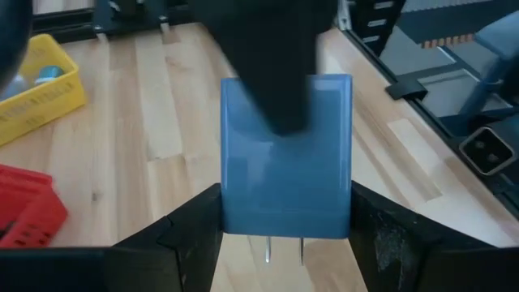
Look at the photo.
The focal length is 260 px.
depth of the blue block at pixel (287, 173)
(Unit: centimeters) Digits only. 8.9
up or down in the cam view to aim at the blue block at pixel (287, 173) up
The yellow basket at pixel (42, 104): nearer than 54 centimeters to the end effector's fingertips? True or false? true
